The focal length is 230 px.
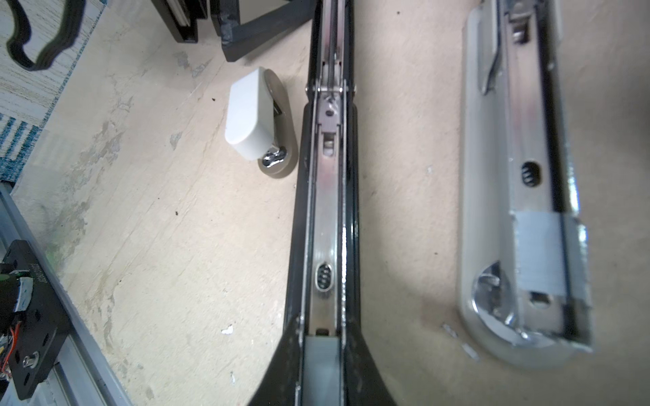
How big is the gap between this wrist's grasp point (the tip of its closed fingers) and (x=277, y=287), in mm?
48

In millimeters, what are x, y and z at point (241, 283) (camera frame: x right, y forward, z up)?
(-51, 147, -50)

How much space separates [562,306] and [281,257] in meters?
0.12

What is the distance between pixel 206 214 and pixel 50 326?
19.3 centimetres

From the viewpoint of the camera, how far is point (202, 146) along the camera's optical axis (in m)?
0.20

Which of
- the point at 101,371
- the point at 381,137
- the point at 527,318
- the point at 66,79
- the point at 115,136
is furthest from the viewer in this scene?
the point at 66,79

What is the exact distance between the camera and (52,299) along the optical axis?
0.23m

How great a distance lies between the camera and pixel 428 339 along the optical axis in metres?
0.10

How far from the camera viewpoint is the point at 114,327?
0.19 metres

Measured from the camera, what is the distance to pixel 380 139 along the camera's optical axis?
0.13 m

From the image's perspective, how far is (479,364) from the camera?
9.1 centimetres

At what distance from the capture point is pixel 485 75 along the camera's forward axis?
102mm

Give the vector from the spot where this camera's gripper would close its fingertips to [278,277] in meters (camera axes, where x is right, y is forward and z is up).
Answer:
(-0.024, 0.042, 0.007)

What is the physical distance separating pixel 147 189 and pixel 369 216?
21.0cm

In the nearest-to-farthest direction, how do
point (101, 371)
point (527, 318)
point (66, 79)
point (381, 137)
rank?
point (527, 318)
point (381, 137)
point (101, 371)
point (66, 79)

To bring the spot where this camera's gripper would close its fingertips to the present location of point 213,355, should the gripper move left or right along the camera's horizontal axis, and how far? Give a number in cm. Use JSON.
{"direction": "left", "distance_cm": 6.6}

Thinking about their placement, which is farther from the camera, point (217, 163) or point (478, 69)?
point (217, 163)

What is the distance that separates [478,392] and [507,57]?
122 mm

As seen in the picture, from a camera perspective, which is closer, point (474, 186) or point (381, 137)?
point (474, 186)

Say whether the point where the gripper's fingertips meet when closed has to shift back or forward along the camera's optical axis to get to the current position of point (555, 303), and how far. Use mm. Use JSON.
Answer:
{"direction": "back", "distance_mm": 29}

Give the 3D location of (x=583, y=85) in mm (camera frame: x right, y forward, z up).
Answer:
(113, 98, 46)

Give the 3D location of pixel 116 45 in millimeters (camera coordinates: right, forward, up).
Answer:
(-303, 338, 215)

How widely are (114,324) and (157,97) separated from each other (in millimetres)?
209

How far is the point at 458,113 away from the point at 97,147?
384mm

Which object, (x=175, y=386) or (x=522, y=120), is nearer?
(x=522, y=120)

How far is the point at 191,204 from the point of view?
0.18 metres

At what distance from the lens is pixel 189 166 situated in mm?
197
